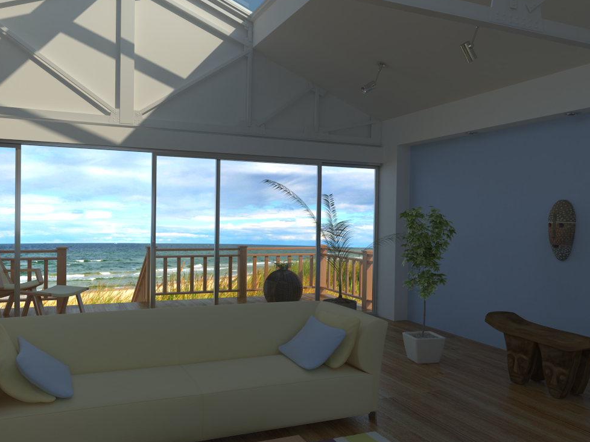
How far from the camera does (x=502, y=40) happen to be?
4392 mm

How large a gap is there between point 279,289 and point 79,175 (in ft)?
23.3

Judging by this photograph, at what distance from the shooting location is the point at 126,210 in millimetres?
12032

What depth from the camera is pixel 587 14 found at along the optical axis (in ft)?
12.3

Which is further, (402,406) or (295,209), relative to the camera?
(295,209)

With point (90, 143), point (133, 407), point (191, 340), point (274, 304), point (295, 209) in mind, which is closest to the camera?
point (133, 407)

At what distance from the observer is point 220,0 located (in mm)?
6046

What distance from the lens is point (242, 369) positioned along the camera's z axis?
10.6 feet

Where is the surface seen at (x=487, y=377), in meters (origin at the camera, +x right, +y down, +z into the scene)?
(1.58, 1.28, 4.38)

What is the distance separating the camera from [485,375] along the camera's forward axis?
4429 mm

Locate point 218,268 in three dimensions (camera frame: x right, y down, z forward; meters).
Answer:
(-0.88, 0.54, 6.15)

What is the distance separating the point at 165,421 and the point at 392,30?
149 inches

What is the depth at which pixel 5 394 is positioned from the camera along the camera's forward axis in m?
2.81

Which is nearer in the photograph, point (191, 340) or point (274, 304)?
point (191, 340)

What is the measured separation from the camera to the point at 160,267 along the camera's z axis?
5878 millimetres

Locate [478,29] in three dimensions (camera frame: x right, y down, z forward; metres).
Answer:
(1.50, -1.56, 4.36)

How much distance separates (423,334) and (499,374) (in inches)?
28.2

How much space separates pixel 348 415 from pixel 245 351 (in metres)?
0.82

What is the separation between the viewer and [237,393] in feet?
9.74

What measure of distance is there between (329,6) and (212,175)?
227cm

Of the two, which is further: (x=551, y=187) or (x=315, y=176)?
(x=315, y=176)

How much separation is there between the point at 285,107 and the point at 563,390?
13.9ft

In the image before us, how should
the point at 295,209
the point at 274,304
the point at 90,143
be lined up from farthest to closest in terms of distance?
1. the point at 295,209
2. the point at 90,143
3. the point at 274,304
